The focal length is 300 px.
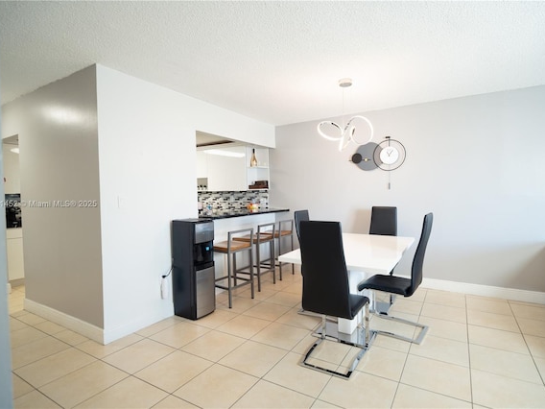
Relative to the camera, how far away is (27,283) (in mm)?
3551

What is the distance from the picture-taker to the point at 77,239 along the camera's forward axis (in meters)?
2.90

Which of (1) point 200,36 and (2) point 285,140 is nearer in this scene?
(1) point 200,36

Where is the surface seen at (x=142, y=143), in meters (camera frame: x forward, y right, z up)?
(2.99, -1.26, 0.59)

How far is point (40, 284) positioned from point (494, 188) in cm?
525

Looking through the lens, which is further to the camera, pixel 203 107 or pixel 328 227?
pixel 203 107

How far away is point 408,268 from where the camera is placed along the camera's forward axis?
4127 mm

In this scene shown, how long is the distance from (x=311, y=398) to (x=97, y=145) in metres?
2.57

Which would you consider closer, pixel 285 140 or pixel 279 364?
pixel 279 364

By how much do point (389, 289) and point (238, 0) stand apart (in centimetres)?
239

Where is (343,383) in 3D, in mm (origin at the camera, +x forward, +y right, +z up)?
(2028, 473, -1199)

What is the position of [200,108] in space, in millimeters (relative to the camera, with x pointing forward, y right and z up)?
(3657, -861, 1137)

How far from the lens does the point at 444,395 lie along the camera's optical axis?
73.9 inches

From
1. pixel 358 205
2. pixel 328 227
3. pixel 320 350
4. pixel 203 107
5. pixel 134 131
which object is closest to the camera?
pixel 328 227

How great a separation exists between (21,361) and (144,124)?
7.30 ft

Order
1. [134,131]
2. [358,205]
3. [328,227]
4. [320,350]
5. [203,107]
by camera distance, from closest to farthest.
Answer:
1. [328,227]
2. [320,350]
3. [134,131]
4. [203,107]
5. [358,205]

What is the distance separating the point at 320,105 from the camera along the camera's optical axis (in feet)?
12.9

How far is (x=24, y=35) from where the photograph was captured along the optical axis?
2152mm

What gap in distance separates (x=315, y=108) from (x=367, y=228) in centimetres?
184

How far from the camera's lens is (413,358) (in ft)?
7.55

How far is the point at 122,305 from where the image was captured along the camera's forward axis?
2.84 m

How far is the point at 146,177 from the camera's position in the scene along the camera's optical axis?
303 cm

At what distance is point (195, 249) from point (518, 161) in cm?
374
